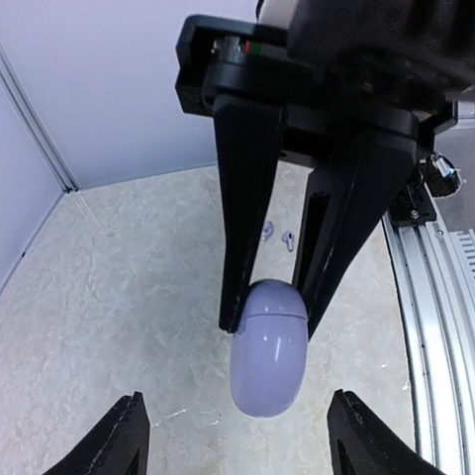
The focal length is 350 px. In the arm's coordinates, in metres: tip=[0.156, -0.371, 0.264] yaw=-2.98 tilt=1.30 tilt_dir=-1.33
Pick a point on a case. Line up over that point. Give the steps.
Case: pixel (266, 352)
Spot straight below the gripper: (246, 422)
Error right in the picture ~ 0.011 m
Error up in the picture ~ 0.016 m
Picture right, in the arm's axes = (cos(yaw), sin(yaw)) = (cos(-2.98), sin(-2.98)) = (-0.987, -0.161)
Picture up, in the arm's axes = (-sin(yaw), cos(yaw)) = (0.161, -0.987)
Move = error right * picture right + error up * picture up = 0.011 * (-0.987, -0.161) + 0.016 * (0.161, -0.987) = (-0.008, -0.018) m
Goal = tip + move = (0.156, -0.371) + (-0.008, -0.018) = (0.148, -0.389) m
Length of the move = sqrt((-0.008)**2 + (-0.018)**2) = 0.01970 m
Lined up before moving (within 0.02 m)? 0.01970 < 0.02, so yes
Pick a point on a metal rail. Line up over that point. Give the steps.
Metal rail: pixel (448, 327)
Spot straight below the gripper: (246, 422)
Error right in the picture ~ 0.178 m
Error up in the picture ~ 0.140 m
Picture right, in the arm's axes = (cos(yaw), sin(yaw)) = (cos(-2.98), sin(-2.98)) = (-0.987, -0.161)
Picture up, in the arm's axes = (-sin(yaw), cos(yaw)) = (0.161, -0.987)
Move = error right * picture right + error up * picture up = 0.178 * (-0.987, -0.161) + 0.140 * (0.161, -0.987) = (-0.153, -0.167) m
Goal = tip + move = (0.156, -0.371) + (-0.153, -0.167) = (0.003, -0.538) m
Length of the move = sqrt((-0.153)**2 + (-0.167)**2) = 0.226 m
Lined up before moving (within 0.02 m)? 0.226 >= 0.02, so no
